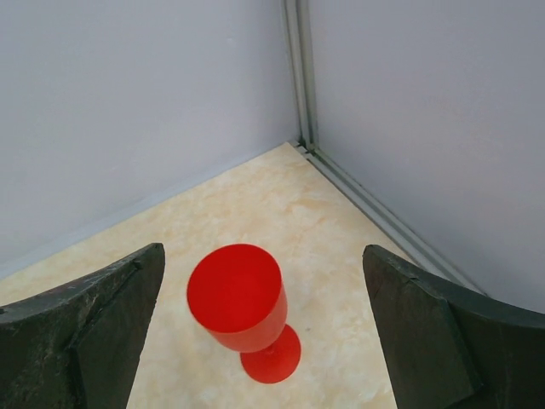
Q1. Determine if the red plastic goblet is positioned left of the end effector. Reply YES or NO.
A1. YES.

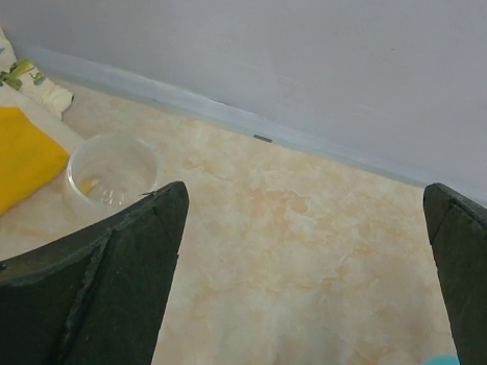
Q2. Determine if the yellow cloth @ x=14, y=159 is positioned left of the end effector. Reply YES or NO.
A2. YES.

